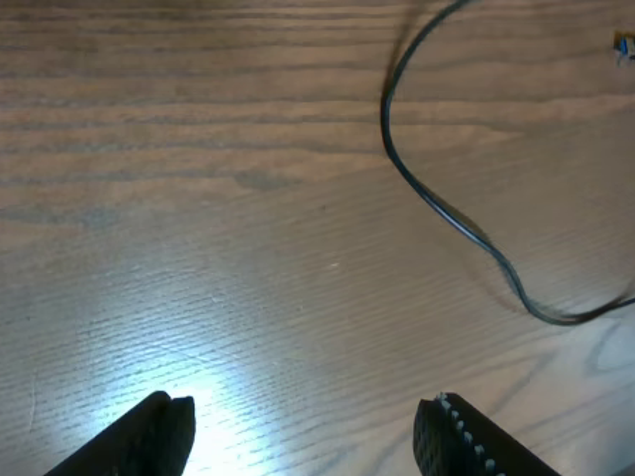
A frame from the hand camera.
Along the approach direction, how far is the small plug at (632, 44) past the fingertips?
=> Roughly 316 millimeters.
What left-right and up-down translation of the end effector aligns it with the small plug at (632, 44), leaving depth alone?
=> 250 millimeters to the right / 64 millimeters up.
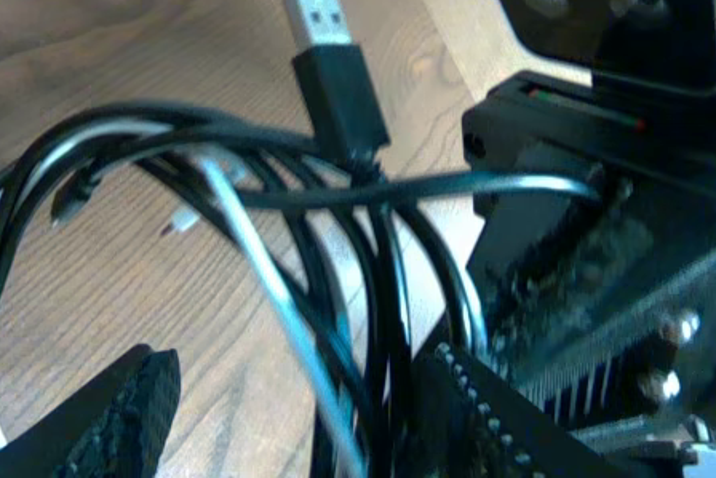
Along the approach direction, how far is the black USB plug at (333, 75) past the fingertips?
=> Roughly 22 millimeters.
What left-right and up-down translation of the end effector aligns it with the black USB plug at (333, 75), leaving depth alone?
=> 7 millimeters to the right / 50 millimeters up.
